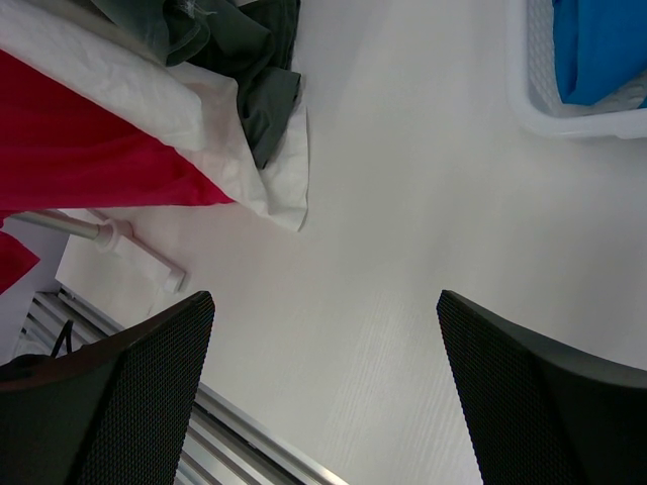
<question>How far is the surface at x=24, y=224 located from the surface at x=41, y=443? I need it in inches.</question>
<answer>About 31.3 in apart.</answer>
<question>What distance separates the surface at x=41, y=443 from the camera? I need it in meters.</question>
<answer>About 0.062 m from the camera.</answer>
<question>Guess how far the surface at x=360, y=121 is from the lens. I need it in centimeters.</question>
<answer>I'd say 44.4 cm.</answer>
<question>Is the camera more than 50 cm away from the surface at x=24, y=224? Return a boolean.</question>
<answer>true</answer>
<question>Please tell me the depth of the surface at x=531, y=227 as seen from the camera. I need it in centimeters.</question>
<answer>Somewhere near 33.5 cm.</answer>
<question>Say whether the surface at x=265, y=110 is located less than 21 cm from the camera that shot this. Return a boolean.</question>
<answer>false</answer>
